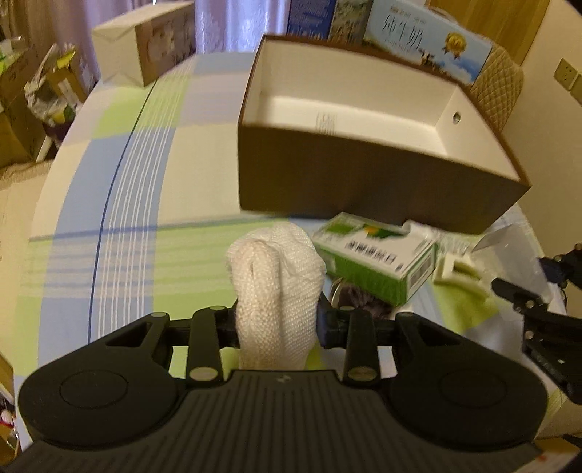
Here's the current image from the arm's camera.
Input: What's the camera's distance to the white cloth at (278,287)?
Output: ~106 millimeters.
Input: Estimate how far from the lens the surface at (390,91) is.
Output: ~394 millimeters.
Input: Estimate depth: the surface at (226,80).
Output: ~442 millimeters.
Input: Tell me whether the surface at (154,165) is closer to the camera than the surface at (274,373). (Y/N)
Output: N.
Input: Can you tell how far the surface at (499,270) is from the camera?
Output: ~172 millimeters.
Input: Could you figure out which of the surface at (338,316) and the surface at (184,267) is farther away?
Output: The surface at (184,267).
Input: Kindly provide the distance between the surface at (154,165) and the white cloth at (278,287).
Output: ~291 millimeters.
